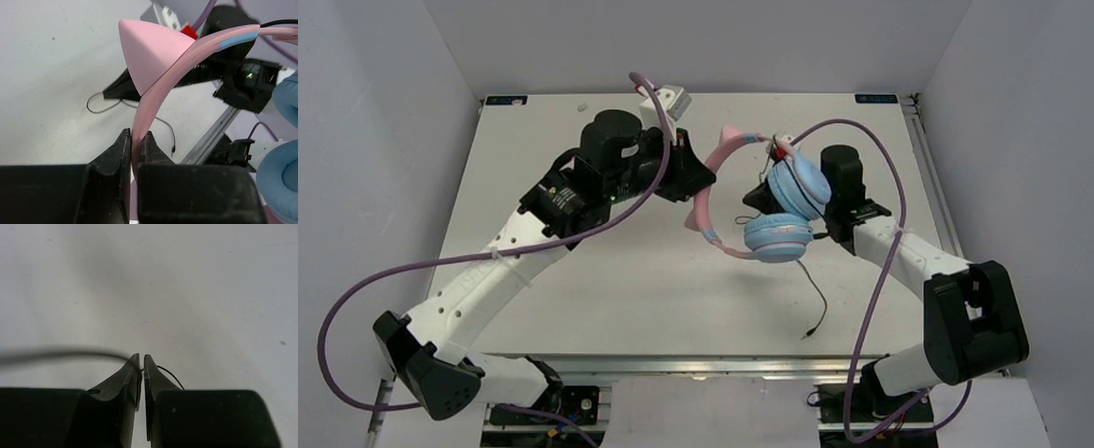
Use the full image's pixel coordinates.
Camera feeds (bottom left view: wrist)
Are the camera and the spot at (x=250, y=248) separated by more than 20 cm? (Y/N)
Y.
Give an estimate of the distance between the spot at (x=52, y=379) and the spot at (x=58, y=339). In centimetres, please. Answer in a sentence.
The distance of the spot at (x=52, y=379) from the spot at (x=58, y=339) is about 8 cm.
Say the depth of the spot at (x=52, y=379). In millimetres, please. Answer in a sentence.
From where the picture was taken, the spot at (x=52, y=379) is about 311 mm away.
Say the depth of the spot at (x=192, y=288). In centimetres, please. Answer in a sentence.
The camera sees the spot at (x=192, y=288) at a depth of 35 cm.
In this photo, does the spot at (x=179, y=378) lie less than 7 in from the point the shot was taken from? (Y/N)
N.
